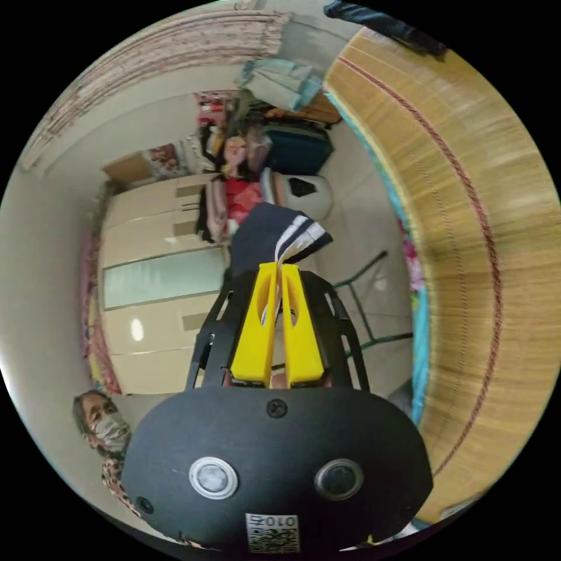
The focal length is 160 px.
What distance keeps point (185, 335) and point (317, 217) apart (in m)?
1.637

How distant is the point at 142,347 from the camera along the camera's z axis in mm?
1213

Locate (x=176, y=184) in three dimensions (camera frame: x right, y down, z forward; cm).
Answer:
(-109.5, -107.9, 130.9)

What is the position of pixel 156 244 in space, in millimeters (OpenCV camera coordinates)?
(-1185, -410, 1275)

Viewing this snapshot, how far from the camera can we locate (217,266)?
1.511m

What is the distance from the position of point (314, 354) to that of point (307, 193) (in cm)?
139.7

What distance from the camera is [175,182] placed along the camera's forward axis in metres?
1.305

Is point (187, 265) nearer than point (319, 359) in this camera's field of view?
No

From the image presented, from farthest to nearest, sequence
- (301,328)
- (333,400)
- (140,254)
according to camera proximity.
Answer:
(140,254) → (301,328) → (333,400)

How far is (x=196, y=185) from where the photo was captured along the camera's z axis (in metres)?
1.360

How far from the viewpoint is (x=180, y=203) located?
132.6 centimetres

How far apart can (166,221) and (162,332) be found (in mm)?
1079

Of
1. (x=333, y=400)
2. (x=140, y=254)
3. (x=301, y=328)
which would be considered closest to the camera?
(x=333, y=400)

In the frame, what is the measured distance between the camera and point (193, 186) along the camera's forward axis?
1354 millimetres

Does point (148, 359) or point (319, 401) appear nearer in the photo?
point (319, 401)

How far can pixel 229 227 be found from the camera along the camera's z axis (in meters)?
1.244

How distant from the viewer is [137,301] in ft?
4.027

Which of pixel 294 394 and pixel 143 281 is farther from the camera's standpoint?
pixel 143 281

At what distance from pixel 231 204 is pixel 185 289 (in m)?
0.886

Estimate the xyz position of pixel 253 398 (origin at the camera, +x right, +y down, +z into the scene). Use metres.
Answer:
(-0.009, 0.036, 0.046)

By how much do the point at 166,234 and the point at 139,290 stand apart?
613mm

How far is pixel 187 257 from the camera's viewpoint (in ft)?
4.653

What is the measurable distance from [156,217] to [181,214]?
0.276 m
